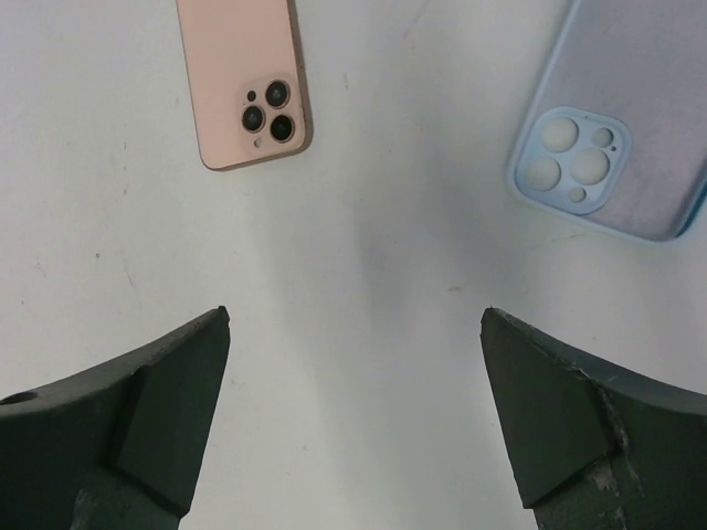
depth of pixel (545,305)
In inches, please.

7.9 in

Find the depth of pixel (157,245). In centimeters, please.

28.4 cm

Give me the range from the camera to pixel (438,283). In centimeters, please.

21.8 cm

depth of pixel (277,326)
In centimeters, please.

25.7 cm

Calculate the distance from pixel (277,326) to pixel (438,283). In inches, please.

3.9 in

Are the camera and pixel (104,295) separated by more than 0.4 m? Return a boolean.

false

